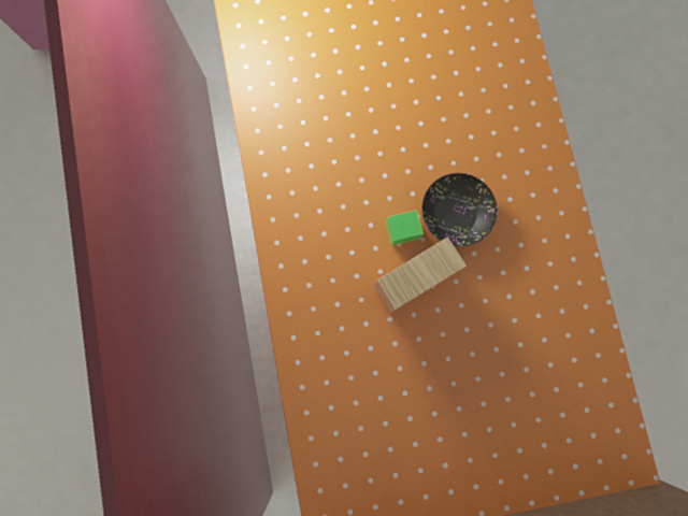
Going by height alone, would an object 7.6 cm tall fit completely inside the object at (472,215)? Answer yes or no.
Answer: no
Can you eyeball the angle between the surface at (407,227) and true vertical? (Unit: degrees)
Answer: 90°
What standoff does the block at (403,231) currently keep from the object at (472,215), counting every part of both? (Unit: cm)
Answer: 1.1 cm
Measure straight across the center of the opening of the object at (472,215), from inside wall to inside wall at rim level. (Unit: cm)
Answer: 16.8 cm
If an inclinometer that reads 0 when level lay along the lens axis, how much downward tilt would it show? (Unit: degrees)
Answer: 81°
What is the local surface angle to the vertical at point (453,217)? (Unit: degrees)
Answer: 90°
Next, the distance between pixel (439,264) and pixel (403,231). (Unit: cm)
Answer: 12.2 cm
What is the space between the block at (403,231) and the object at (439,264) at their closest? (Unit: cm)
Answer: 3.9 cm
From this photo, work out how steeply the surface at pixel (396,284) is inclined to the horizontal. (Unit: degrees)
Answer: 0°
